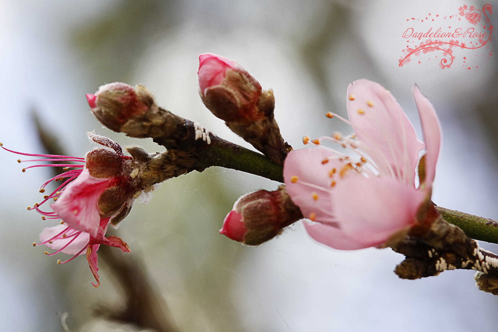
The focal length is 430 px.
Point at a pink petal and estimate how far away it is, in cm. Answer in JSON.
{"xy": [384, 130], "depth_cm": 5.4}
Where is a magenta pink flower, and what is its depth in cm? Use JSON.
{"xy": [365, 172], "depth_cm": 5.5}
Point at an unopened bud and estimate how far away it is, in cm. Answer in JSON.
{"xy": [260, 216], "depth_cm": 5.2}
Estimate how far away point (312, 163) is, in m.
0.053
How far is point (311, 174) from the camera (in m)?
0.053
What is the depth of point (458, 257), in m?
0.052
